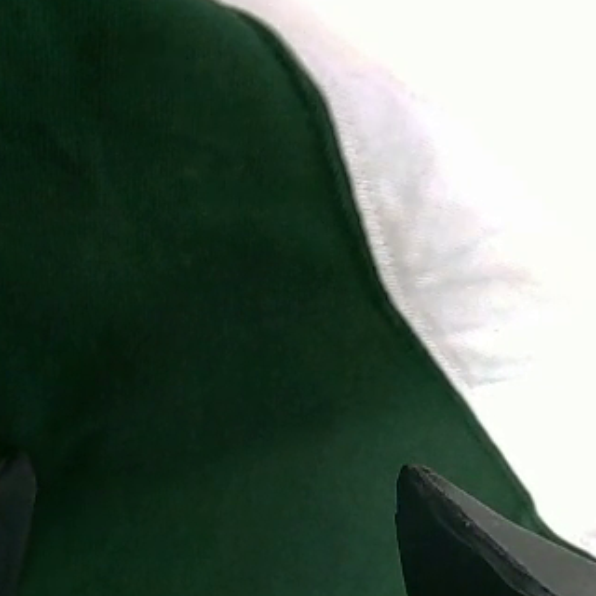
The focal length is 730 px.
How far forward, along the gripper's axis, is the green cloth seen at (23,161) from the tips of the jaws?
Approximately 2.5 centimetres.

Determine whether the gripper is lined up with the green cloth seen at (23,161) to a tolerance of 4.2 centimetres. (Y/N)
N

